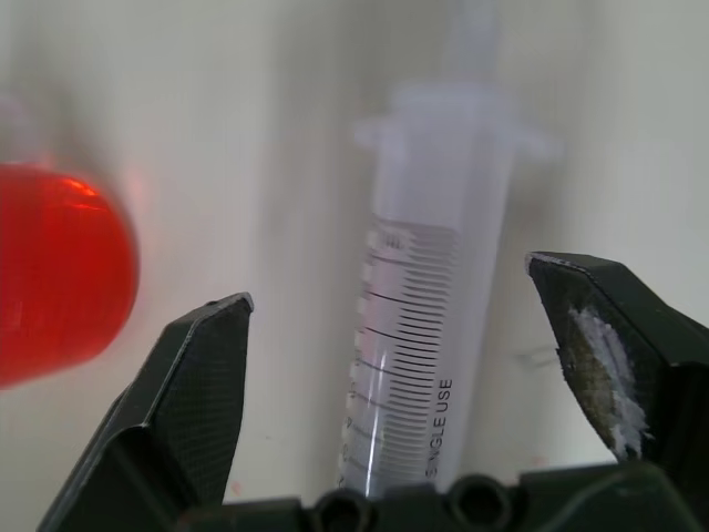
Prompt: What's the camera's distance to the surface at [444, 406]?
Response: I'd estimate 10.6 cm.

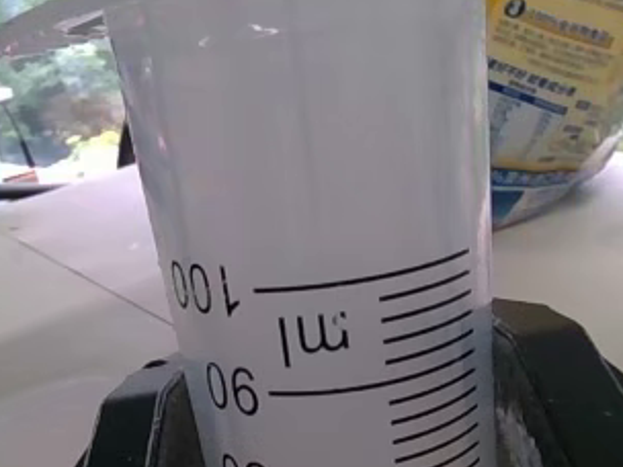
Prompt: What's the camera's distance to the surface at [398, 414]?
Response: I'd estimate 7.9 cm.

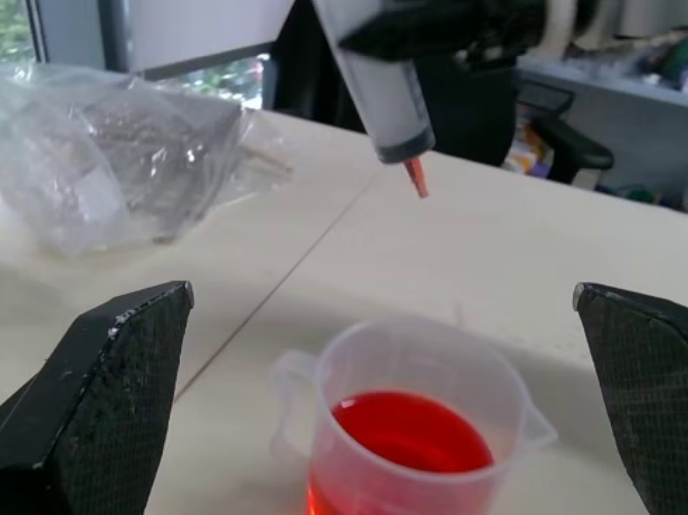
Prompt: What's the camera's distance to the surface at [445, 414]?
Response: I'd estimate 26.8 cm.

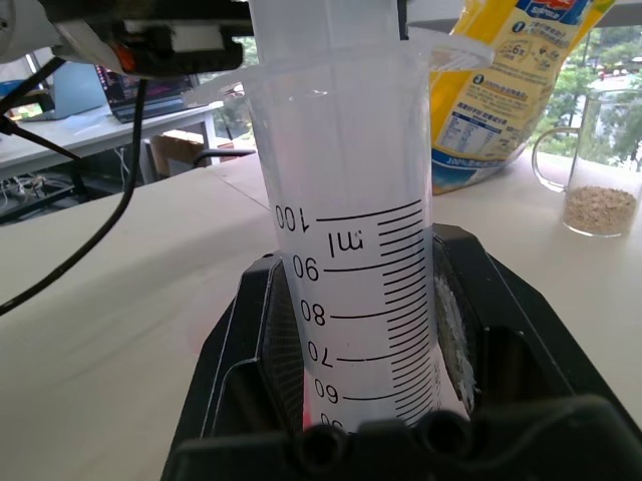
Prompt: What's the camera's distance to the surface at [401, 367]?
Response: I'd estimate 8.7 cm.

